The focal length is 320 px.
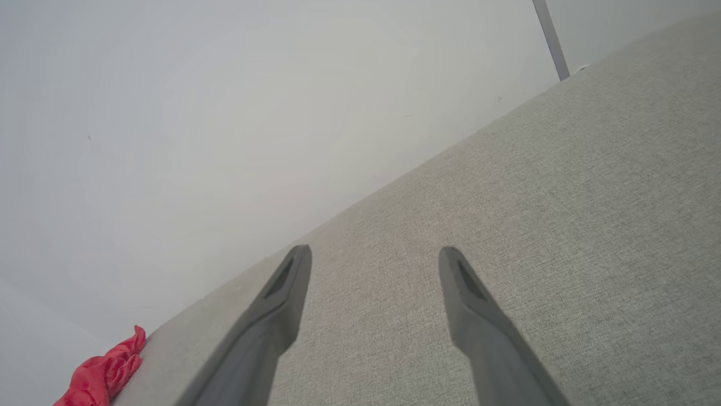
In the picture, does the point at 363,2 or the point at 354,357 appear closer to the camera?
the point at 354,357

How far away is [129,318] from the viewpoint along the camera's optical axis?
0.865 m

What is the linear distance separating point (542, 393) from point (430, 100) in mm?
549

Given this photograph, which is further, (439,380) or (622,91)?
(622,91)

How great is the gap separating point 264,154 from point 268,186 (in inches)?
2.70

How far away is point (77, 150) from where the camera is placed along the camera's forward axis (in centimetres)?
61.6

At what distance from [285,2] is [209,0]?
0.116 metres

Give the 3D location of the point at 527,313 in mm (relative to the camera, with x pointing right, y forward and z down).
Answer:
(101, 194, 67)

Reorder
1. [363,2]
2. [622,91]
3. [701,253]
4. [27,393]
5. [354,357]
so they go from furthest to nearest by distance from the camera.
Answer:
[27,393] → [363,2] → [622,91] → [354,357] → [701,253]

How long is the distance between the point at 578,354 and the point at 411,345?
0.334ft

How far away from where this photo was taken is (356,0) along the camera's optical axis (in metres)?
0.490

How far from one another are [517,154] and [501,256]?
124 mm

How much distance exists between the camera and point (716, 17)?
0.991ft

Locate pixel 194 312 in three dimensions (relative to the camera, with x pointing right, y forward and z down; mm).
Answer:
(-282, 565, 187)

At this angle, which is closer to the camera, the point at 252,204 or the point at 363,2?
the point at 363,2

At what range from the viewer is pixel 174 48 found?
52.4cm

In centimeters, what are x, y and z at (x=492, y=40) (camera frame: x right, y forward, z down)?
(21.1, 50.7, -26.0)

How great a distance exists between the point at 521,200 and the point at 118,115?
664 millimetres

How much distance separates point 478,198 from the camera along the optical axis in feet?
0.962

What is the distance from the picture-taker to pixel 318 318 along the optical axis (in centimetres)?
30.7

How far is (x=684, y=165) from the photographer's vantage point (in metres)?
0.197

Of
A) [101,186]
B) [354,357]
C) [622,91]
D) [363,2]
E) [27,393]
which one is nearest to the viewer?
[354,357]

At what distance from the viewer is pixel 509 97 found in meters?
0.547
